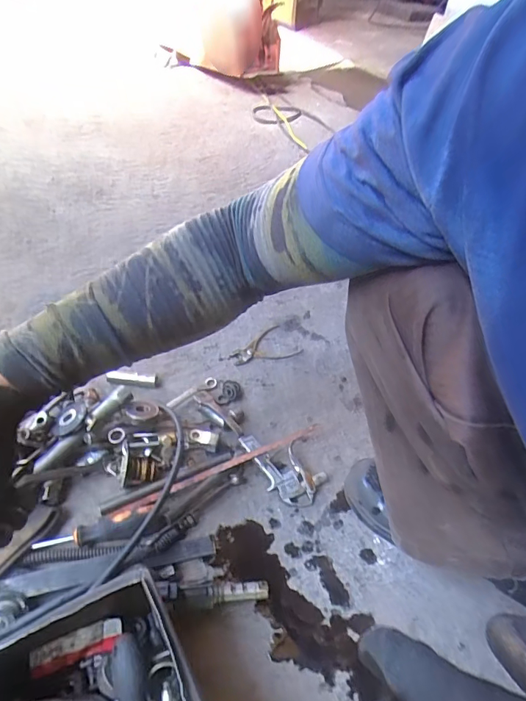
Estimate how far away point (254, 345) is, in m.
0.76
